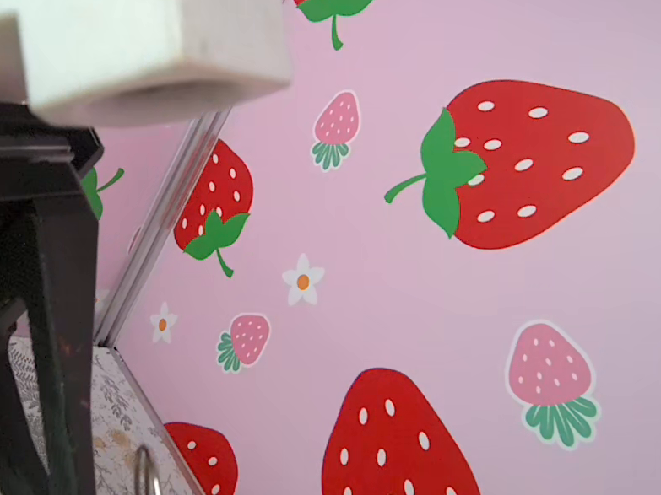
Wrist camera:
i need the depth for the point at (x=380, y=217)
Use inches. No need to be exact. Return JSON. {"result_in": 28}
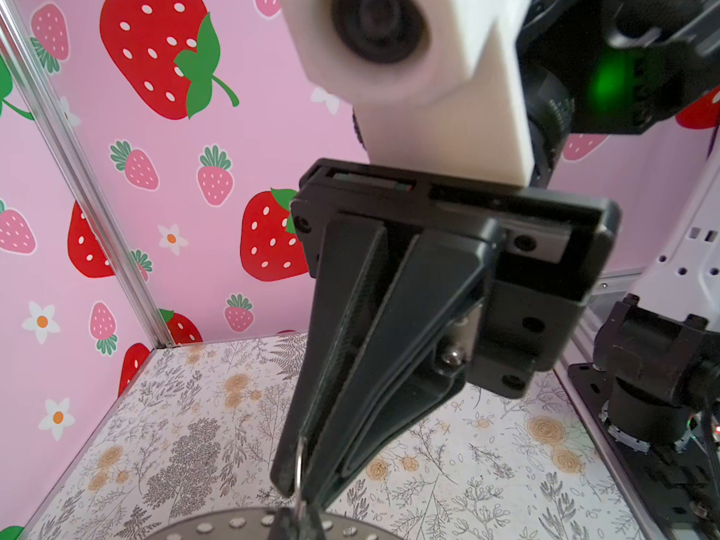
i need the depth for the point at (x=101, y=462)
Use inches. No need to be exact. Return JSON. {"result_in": 19}
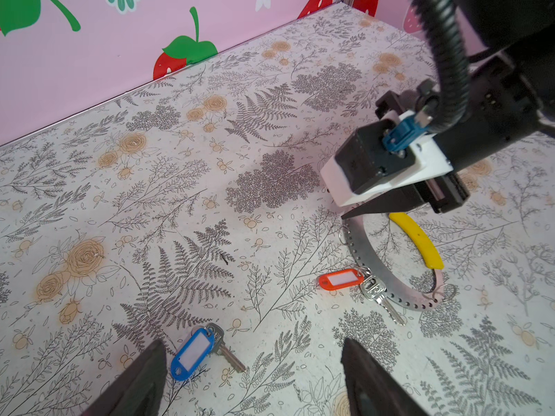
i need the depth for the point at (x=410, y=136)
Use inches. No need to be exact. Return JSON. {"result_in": 5}
